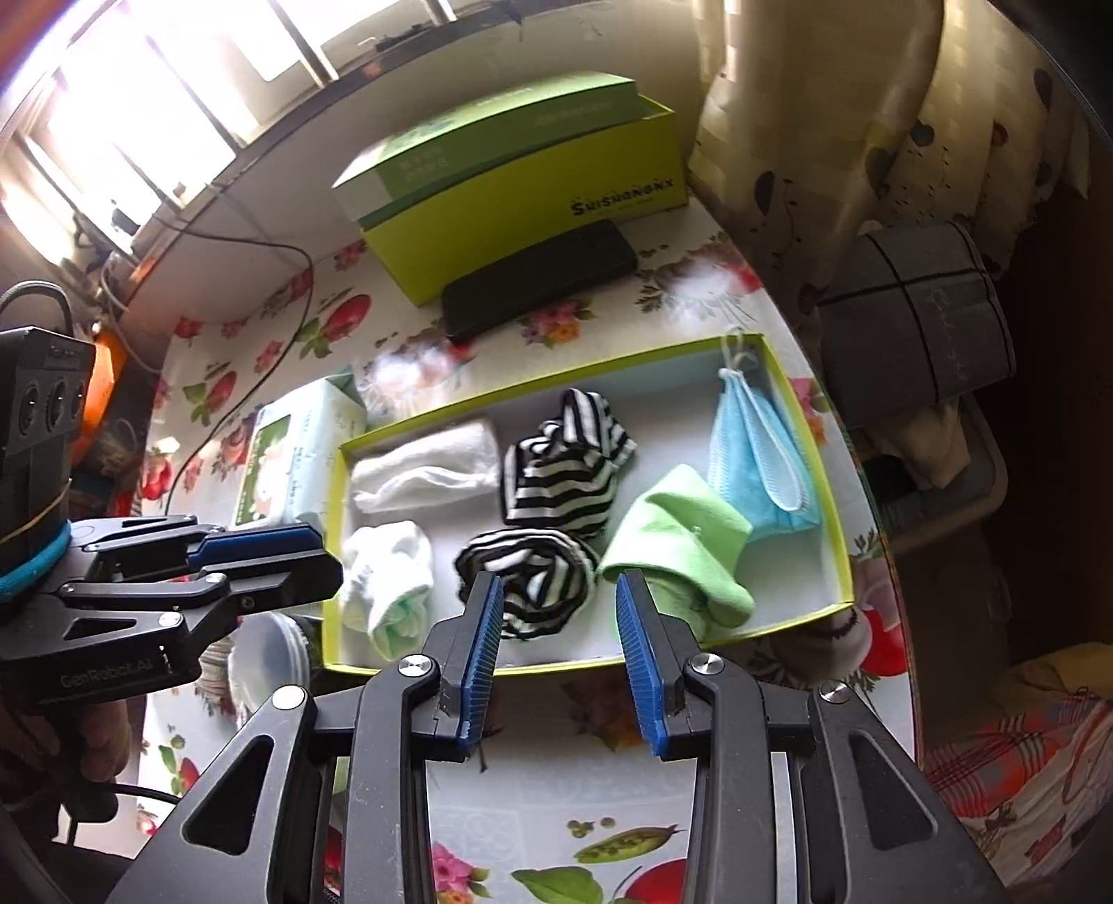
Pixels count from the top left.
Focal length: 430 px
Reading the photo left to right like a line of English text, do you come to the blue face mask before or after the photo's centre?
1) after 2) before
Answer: 1
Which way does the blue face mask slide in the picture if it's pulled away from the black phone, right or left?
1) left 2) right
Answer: 2
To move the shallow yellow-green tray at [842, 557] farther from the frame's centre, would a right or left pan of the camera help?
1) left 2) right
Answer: 1
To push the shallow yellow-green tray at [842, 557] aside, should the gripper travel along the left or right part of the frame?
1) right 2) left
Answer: 1
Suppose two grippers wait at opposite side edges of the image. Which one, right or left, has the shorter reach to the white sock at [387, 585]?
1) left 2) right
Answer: 1
